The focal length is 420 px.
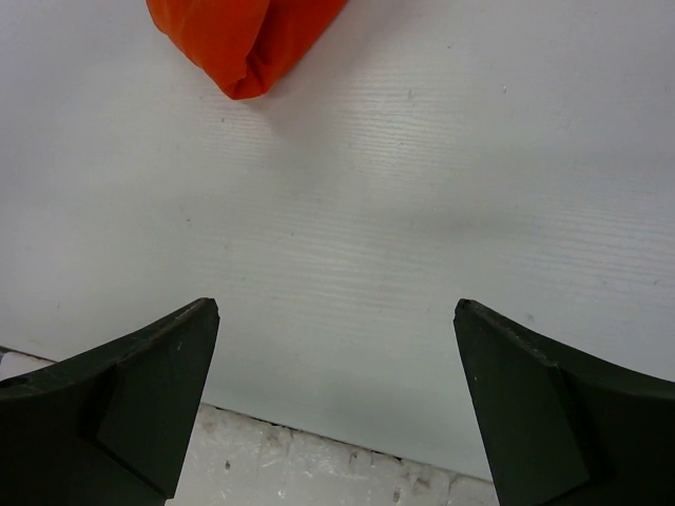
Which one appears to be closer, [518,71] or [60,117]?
[518,71]

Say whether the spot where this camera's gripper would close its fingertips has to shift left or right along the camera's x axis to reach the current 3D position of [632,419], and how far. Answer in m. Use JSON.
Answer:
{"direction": "right", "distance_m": 0.042}

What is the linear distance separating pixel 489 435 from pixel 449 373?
0.12m

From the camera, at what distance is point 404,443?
240 mm

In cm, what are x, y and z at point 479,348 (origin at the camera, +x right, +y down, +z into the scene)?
(4.3, 2.9, 12.2)

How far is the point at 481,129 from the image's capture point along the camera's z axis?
0.785 feet

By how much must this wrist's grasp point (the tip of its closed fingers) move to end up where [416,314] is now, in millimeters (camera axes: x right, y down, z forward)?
(48, 16, 94)

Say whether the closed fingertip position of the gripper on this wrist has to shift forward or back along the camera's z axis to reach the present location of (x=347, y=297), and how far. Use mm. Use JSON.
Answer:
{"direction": "forward", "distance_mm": 106}

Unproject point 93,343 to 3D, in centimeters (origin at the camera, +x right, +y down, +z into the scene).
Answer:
(-18.0, 6.9, 30.8)

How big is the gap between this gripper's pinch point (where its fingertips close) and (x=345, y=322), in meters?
0.11

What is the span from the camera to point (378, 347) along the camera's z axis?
0.25 m

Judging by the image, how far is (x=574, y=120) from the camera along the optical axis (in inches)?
8.88

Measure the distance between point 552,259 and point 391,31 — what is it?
168mm

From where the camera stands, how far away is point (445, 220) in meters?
0.24

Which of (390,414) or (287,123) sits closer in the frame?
(390,414)

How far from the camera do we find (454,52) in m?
0.25

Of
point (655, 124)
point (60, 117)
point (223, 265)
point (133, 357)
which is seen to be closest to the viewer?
point (133, 357)

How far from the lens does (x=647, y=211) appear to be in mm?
213

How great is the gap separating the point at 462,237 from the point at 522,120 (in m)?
0.07

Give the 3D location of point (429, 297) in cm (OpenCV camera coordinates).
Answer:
(5.6, 2.7, 24.2)

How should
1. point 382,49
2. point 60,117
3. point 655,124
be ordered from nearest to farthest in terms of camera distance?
point 655,124
point 382,49
point 60,117

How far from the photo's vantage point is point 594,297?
21.7 centimetres

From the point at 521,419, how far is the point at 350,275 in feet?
0.55

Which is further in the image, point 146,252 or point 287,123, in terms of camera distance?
point 146,252

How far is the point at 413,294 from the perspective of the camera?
0.24m

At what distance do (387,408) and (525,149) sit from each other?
0.553 ft

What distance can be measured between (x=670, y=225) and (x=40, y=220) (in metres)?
0.42
